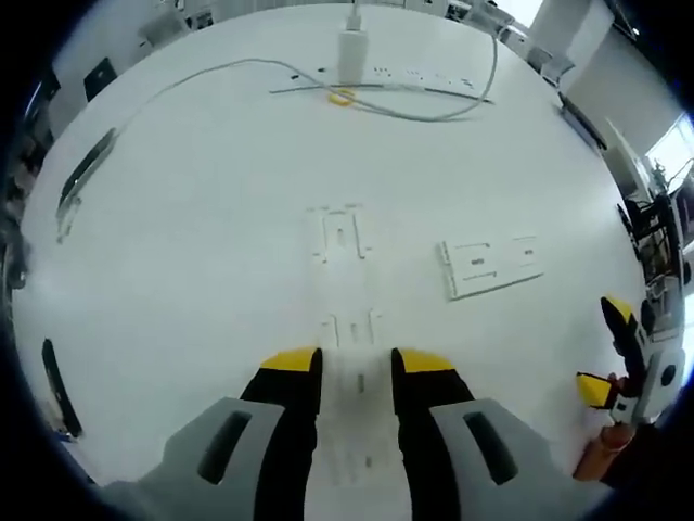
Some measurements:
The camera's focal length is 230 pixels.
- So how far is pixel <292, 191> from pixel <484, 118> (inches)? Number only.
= 9.6
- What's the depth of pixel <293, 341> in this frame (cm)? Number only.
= 13.7
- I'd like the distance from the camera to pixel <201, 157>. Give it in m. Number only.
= 0.177
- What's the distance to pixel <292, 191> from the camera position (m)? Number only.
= 0.168
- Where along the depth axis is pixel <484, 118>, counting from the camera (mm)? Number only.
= 211
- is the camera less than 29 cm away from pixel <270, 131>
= Yes
